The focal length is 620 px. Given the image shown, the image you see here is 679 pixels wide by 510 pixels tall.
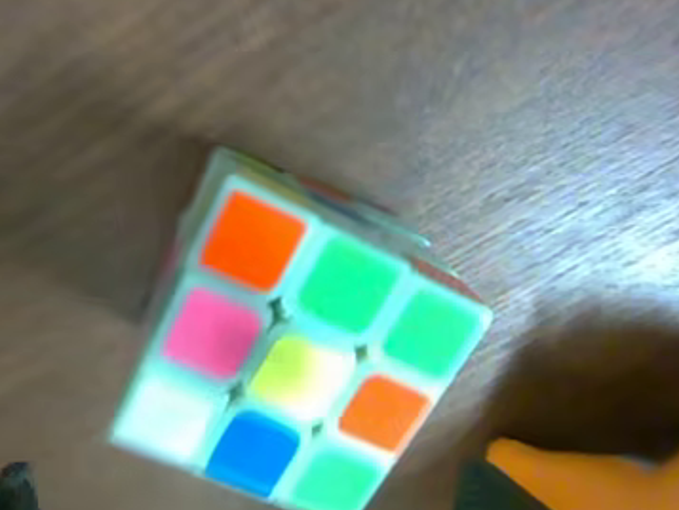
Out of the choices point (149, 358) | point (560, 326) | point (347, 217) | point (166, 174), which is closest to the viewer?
point (149, 358)

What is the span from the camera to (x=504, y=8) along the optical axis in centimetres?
16.2

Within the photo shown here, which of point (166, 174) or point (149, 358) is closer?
point (149, 358)

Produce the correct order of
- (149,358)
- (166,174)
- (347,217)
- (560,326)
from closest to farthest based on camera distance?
1. (149,358)
2. (347,217)
3. (166,174)
4. (560,326)

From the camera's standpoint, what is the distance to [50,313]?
16.2 cm

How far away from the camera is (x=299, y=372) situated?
119 mm

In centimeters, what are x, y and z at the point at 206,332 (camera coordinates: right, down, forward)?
(-2.5, 1.4, 11.2)

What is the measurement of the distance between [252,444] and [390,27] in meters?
0.105

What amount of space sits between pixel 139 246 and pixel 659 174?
0.142 m

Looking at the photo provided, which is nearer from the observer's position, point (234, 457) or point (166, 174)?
point (234, 457)

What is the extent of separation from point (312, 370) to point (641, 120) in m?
0.117

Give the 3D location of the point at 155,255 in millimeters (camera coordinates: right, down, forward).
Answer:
(-50, 0, 163)

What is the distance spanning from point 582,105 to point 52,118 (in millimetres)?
137

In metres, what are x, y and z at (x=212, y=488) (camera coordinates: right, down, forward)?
(-0.040, 0.074, 0.189)

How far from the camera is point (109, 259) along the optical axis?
6.31 inches

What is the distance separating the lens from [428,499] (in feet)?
0.675

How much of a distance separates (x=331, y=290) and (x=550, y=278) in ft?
0.313

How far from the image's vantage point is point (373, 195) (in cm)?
17.0

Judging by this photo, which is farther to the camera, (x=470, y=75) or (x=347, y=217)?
(x=470, y=75)

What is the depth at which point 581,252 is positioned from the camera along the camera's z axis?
7.37 inches

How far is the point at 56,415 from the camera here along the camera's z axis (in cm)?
17.2

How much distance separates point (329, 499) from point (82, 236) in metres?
0.091

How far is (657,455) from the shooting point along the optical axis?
0.216 m
